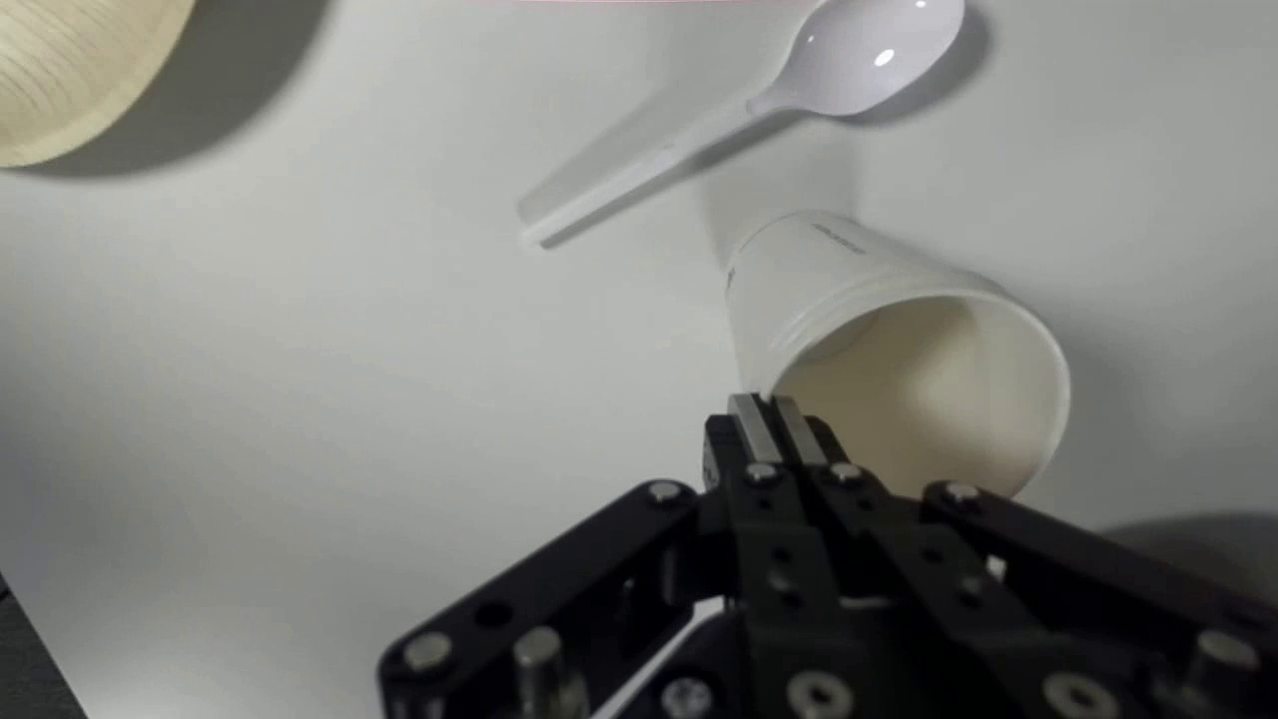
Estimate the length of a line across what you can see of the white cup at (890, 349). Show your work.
Real size ≈ 12.3 cm
Edges: (739, 245), (1049, 459)
Apparent size = √((1049 − 739)² + (459 − 245)²) = 377 px
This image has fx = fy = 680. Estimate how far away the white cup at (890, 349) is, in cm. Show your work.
Distance from the camera = focal length × real size / apparent size = 680 × 12.3 / 377 = 22.2 cm
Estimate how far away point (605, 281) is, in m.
0.269
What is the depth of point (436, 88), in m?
0.248
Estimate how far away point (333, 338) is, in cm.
28.7
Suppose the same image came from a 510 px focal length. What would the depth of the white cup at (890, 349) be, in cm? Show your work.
Distance from the camera = focal length × real size / apparent size = 510 × 12.3 / 377 = 16.6 cm
